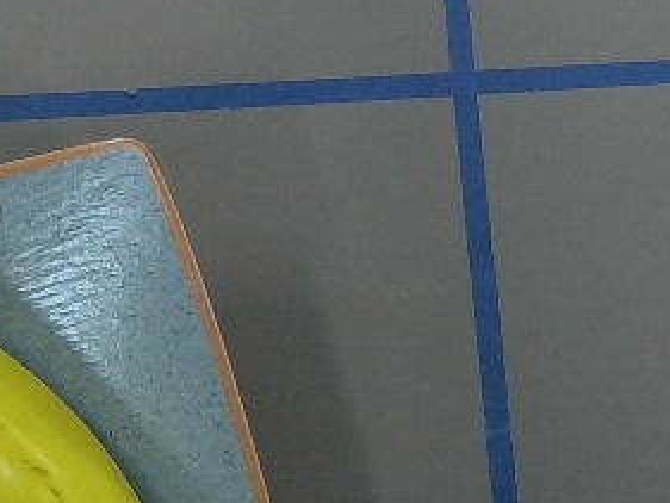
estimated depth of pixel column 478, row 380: 444 millimeters
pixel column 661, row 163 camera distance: 456 millimeters
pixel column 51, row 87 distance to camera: 434 millimeters
